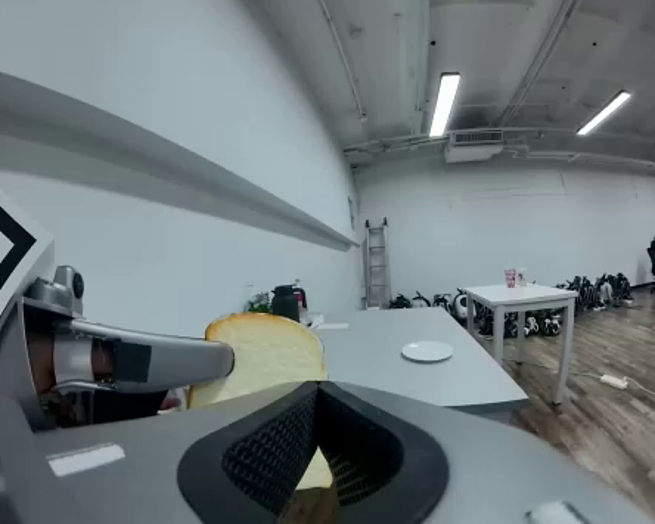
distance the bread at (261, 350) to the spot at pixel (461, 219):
4.3 m.
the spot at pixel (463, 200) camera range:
3.6 m.
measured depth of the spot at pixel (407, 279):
3.8 m.
